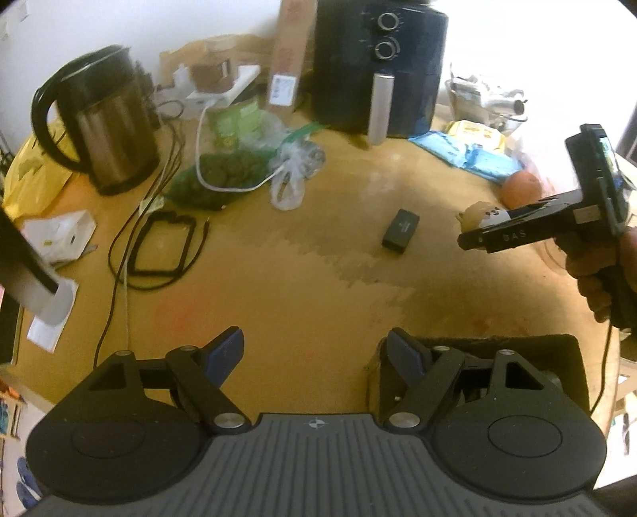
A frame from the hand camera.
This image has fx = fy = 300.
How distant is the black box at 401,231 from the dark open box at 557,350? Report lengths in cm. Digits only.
25.5
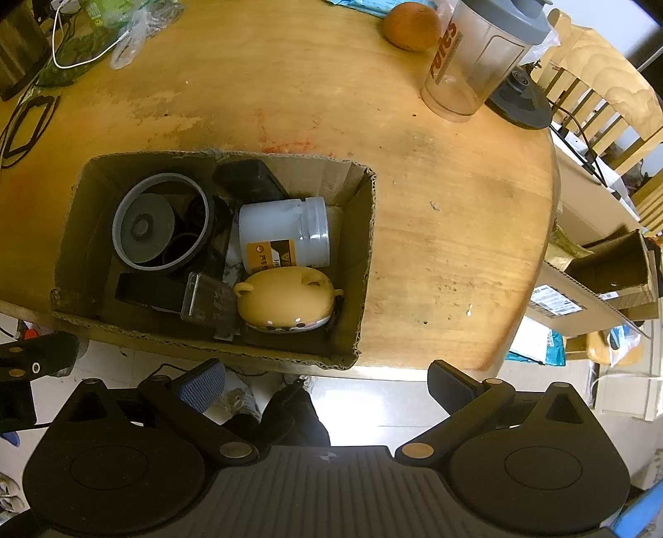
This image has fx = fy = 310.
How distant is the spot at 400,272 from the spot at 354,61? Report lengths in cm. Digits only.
27.4
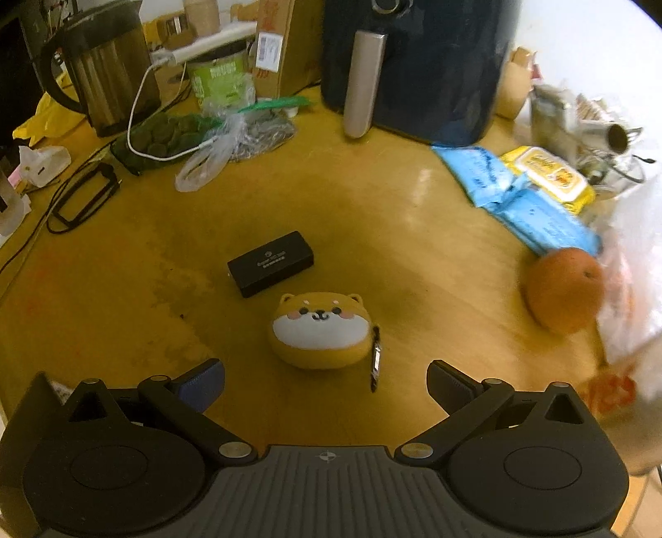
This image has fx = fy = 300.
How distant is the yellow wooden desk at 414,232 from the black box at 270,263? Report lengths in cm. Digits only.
14.2
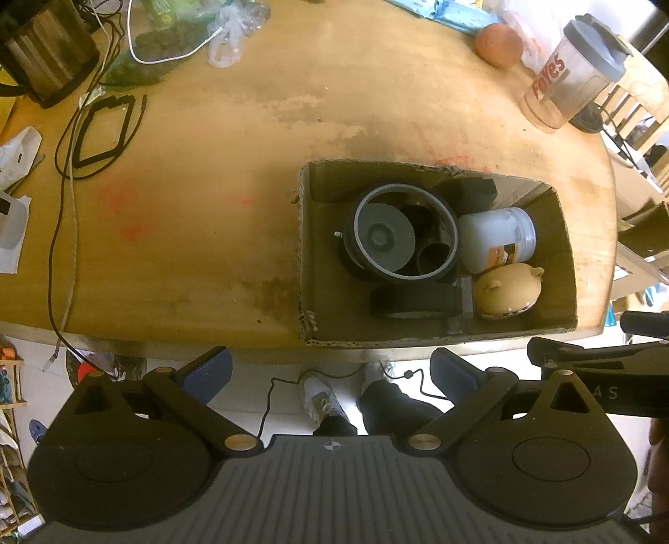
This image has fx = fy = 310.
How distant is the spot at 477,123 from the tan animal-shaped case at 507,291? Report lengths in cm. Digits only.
23.2
